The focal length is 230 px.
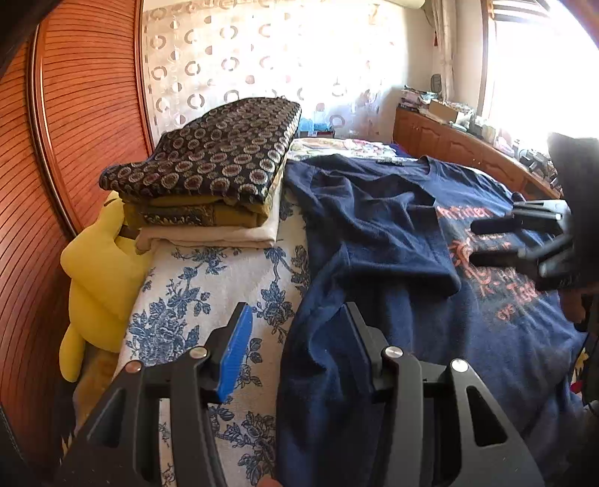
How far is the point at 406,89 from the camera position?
5.284 ft

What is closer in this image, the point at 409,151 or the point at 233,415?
the point at 233,415

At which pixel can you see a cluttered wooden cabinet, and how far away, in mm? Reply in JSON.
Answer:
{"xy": [468, 145], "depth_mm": 1145}

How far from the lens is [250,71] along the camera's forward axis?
144.7 cm

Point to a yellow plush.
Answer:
(97, 269)

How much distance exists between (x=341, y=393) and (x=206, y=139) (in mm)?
279

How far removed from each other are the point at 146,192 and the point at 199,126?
0.13 metres

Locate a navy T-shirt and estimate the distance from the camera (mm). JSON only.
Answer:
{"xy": [412, 239], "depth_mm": 206}

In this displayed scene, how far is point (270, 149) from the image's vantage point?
20.4 centimetres

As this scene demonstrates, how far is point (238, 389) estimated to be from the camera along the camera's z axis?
120 millimetres

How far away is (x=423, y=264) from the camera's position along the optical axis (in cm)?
16.9

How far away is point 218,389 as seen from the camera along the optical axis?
0.06 meters

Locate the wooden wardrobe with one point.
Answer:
[75, 130]

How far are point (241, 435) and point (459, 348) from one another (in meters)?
0.16

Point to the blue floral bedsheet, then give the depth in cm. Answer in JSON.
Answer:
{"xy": [210, 292], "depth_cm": 17.4}

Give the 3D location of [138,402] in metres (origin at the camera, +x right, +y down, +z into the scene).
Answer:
(-0.049, 0.047, 0.046)

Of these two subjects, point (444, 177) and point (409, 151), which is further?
point (409, 151)

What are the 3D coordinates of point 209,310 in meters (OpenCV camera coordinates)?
(-0.067, 0.047, 0.162)

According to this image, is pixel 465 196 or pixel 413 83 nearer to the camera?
pixel 465 196

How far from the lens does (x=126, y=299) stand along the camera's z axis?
0.27 meters

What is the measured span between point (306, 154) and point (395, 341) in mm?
1142

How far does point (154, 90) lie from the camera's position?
132.9 centimetres
